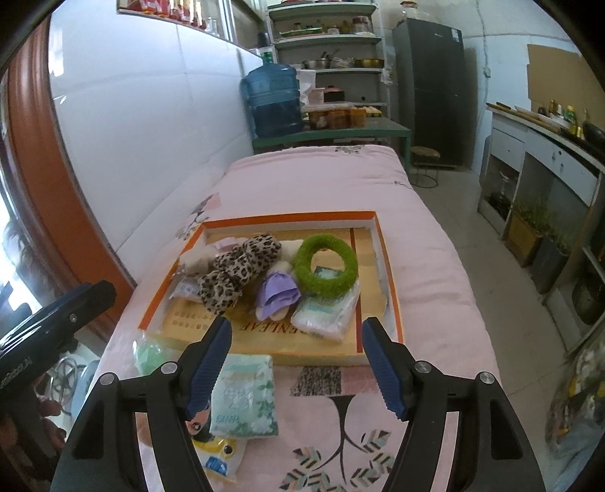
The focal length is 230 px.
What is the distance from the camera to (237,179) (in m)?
0.62

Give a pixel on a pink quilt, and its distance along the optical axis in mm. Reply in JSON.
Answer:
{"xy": [435, 265], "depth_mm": 286}

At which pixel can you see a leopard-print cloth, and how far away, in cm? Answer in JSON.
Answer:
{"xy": [236, 271], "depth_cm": 24.8}

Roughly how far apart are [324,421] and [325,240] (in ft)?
0.63

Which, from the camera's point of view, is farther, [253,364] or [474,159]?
[474,159]

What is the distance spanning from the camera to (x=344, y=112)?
38.26 inches

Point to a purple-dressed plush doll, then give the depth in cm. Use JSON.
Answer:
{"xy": [276, 293], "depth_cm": 23.3}

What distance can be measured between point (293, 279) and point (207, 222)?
227 mm

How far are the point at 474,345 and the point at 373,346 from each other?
0.636ft

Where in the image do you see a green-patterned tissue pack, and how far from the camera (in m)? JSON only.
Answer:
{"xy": [246, 396], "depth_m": 0.158}

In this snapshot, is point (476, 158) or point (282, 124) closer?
point (282, 124)

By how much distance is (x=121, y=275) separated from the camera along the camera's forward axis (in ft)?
1.05

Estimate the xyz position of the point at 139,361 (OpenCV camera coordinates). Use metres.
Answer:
(-0.173, 0.112, 0.191)

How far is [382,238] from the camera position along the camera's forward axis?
0.953 feet

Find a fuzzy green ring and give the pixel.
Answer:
[325, 267]

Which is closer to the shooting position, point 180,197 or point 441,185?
point 180,197

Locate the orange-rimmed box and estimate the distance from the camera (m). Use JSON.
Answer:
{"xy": [370, 252], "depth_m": 0.319}

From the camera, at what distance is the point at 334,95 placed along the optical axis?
1701mm

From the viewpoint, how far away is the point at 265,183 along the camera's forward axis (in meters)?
0.56

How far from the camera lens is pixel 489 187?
1100 millimetres

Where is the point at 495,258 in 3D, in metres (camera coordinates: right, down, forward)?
(1.059, -0.002, 0.926)

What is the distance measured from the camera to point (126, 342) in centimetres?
25.2

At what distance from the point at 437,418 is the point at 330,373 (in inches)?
6.64
